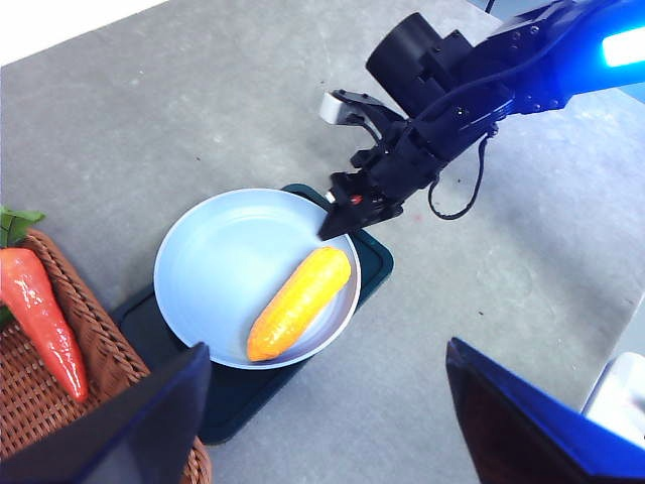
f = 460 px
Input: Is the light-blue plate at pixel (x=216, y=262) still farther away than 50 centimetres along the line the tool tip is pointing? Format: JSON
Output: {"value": false}
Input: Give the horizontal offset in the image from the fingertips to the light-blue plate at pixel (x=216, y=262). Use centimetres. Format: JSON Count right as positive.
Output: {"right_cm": -12}
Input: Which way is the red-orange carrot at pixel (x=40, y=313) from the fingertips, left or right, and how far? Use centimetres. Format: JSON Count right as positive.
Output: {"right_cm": -24}
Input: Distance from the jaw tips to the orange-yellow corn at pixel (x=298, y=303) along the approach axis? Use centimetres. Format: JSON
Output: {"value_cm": 29}
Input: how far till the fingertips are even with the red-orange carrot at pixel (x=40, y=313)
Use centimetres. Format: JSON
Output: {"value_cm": 23}
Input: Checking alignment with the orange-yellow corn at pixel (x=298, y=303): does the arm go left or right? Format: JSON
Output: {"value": "left"}
